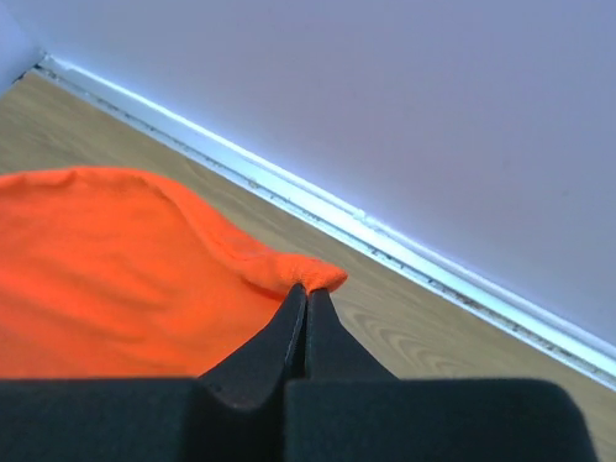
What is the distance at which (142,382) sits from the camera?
0.04m

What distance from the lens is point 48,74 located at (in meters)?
0.77

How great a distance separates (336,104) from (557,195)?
198 mm

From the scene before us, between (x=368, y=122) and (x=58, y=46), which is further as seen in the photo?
(x=58, y=46)

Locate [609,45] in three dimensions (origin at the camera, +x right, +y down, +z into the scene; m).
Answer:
(0.155, -0.095, 0.242)

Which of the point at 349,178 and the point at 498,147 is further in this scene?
the point at 349,178

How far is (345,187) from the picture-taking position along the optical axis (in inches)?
21.04

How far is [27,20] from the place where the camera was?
2.446ft

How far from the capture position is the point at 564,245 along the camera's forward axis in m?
0.38

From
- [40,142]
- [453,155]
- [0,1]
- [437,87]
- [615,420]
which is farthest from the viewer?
[0,1]

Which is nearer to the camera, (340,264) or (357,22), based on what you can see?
(357,22)

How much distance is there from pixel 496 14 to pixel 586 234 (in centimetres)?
18.2

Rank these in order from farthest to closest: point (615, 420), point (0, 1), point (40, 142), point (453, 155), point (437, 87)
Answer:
point (0, 1) > point (40, 142) > point (615, 420) > point (453, 155) > point (437, 87)

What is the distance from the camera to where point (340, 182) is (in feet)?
1.76

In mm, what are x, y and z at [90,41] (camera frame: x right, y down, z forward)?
(-292, -255, 664)

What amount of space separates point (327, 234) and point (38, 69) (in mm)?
570

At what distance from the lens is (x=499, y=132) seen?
0.34 metres

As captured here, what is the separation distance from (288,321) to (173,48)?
19.78 inches

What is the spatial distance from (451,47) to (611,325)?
0.953 ft

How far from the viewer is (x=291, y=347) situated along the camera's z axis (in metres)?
0.10

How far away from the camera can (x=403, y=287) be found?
50.0cm

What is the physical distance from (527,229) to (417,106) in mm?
137

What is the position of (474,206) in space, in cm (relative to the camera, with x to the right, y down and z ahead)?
(14.5, -2.1, 41.8)
